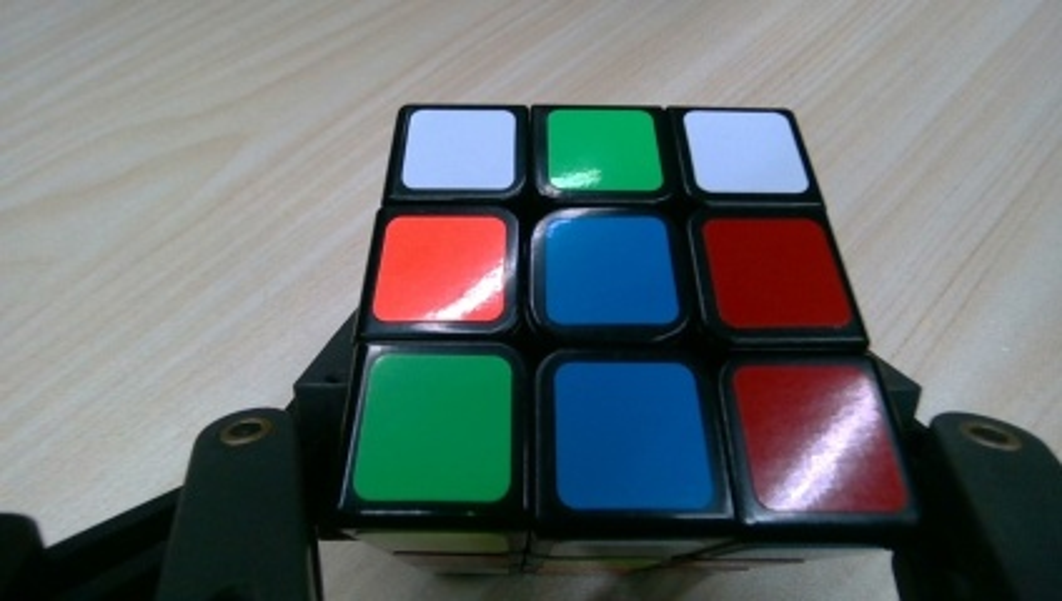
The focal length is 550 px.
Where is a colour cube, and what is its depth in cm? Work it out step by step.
Position in the image: (622, 409)
Opposite edges: (354, 339), (865, 339)
Apparent size = 865 − 354 = 511 px
Actual size ≈ 6.2 cm
Distance from the camera = focal length × actual size ÷ apparent size = 550 × 6.2 ÷ 511 = 6.7 cm
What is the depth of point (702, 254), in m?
0.071
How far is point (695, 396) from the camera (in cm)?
6.2
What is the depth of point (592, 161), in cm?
7.9
